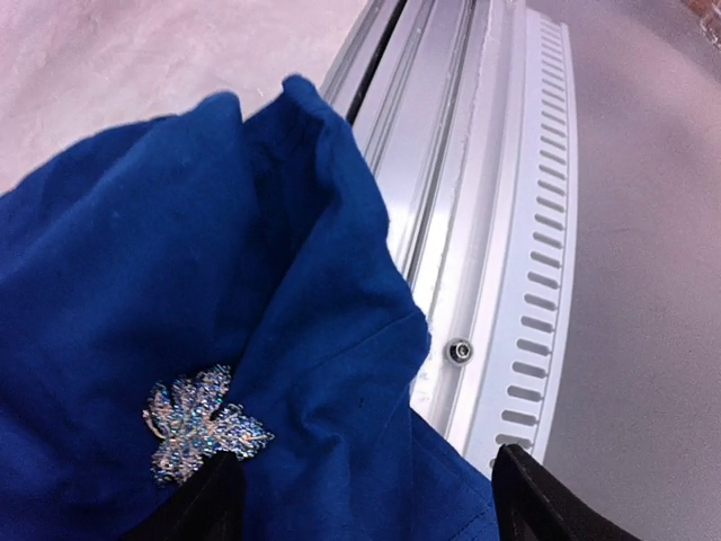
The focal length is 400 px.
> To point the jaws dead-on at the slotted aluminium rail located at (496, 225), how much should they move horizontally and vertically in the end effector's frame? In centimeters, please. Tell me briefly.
Slide 6.4 centimeters to the right and 2.9 centimeters up.
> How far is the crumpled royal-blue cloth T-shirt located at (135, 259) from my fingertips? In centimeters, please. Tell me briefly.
7.9 centimeters in a straight line.
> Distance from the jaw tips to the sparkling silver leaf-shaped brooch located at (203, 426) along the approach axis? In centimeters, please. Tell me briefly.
0.9 centimeters.
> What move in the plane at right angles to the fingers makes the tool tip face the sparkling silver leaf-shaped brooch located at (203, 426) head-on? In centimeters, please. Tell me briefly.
Go 4.4 centimeters to the left and 0.4 centimeters up.
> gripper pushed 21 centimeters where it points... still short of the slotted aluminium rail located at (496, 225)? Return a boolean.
false
